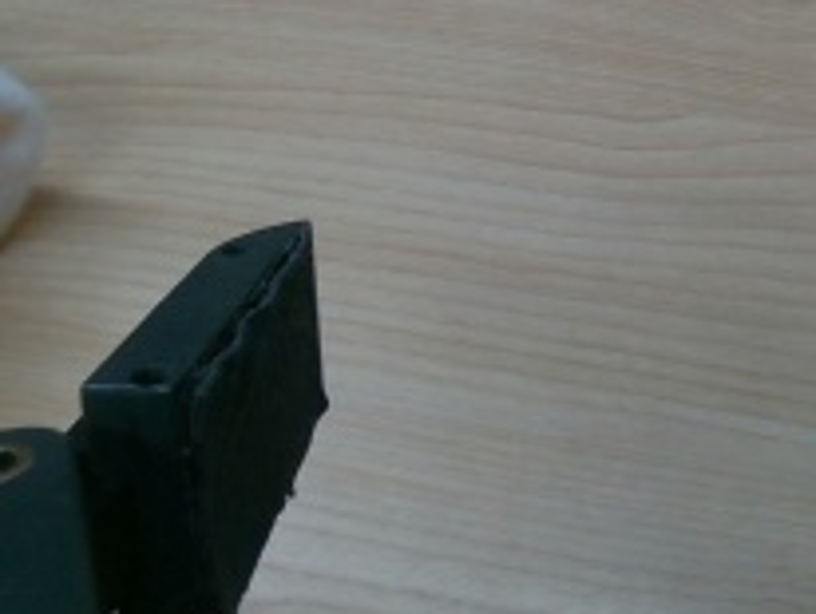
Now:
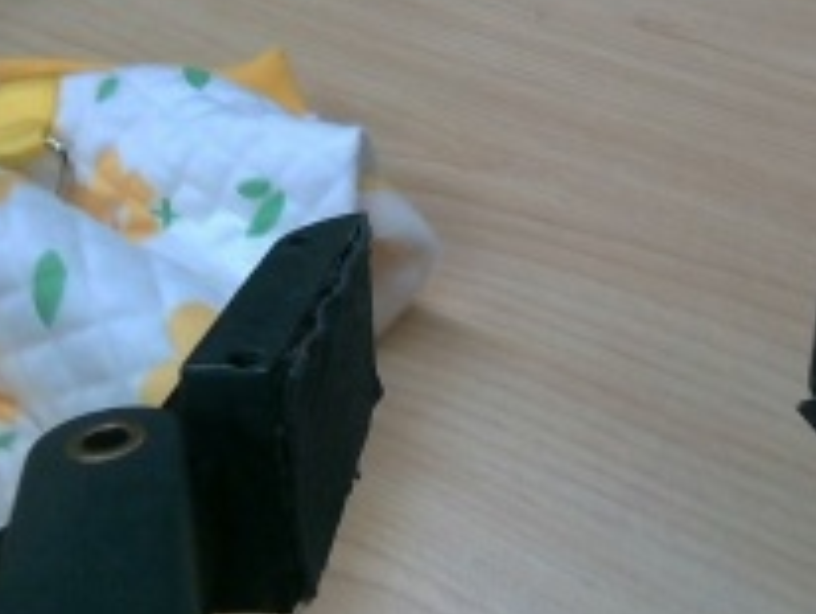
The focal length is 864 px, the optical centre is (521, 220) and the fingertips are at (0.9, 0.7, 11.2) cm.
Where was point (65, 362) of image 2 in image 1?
out of view
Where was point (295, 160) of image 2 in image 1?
out of view
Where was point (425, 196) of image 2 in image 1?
[78, 86]
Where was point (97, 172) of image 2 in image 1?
out of view
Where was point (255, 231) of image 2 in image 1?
out of view
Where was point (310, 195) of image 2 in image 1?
out of view
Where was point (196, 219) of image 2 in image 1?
out of view
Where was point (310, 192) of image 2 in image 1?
out of view
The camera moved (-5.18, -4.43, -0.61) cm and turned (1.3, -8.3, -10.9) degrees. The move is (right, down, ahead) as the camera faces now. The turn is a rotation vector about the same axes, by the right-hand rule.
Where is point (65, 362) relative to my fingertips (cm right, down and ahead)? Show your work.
In image 1: out of view, so can't triangulate
Depth by eye ≈ 17.2 cm
Right of the camera = (x − centre x) × depth / focal length = (65 − 521) × 17.2 / 864 = -9.1 cm
Down from the camera = (y − centre y) × depth / focal length = (362 − 220) × 17.2 / 864 = 2.8 cm
From the fingertips = (right, down, depth) − fingertips = (-9.1, 2.8, 17.2) − (0.9, 0.7, 11.2) = (-10.0, 2.1, 6.0) cm
Would the fingertips close on that exact spot? no
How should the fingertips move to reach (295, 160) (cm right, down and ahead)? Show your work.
In image 1: out of view, so can't triangulate
Depth by eye ≈ 19.5 cm
Right of the camera = (x − centre x) × depth / focal length = (295 − 521) × 19.5 / 864 = -5.1 cm
Down from the camera = (y − centre y) × depth / focal length = (160 − 220) × 19.5 / 864 = -1.4 cm
From the fingertips = (right, down, depth) − fingertips = (-5.1, -1.4, 19.5) − (0.9, 0.7, 11.2) = (-6.0, -2.1, 8.3) cm
Would the fingertips close on that exact spot? no
